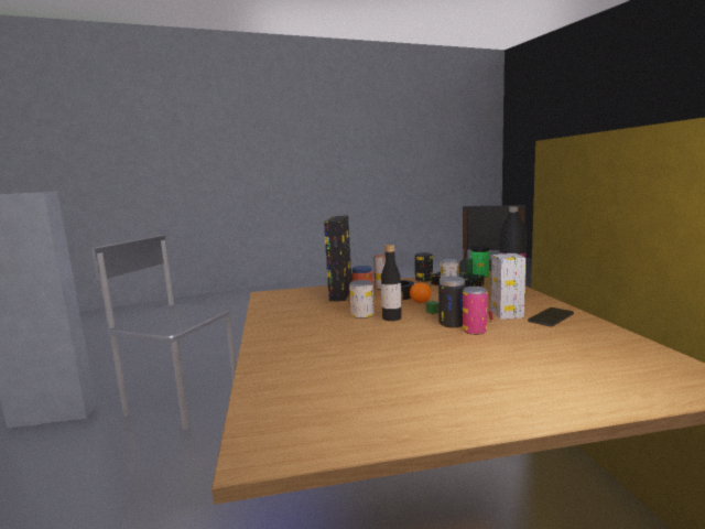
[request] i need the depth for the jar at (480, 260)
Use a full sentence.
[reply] The image puts the jar at (480, 260) at a depth of 1.8 m.
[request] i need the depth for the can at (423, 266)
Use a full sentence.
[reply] The image puts the can at (423, 266) at a depth of 1.8 m.
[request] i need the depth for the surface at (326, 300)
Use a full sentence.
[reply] The image puts the surface at (326, 300) at a depth of 1.6 m.
